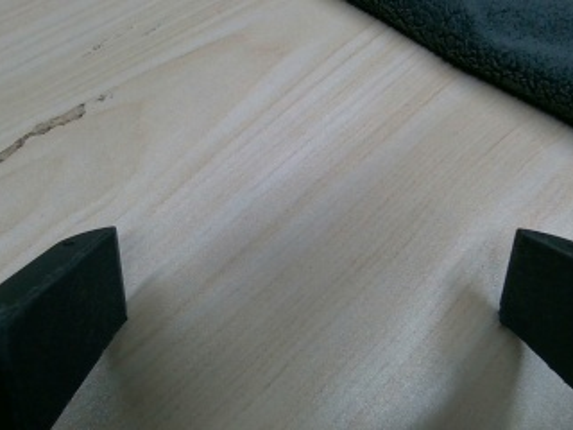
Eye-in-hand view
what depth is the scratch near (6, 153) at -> 117 millimeters
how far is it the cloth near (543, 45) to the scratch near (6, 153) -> 179 millimeters
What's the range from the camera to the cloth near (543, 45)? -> 133 millimeters
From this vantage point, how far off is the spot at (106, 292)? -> 76 millimeters
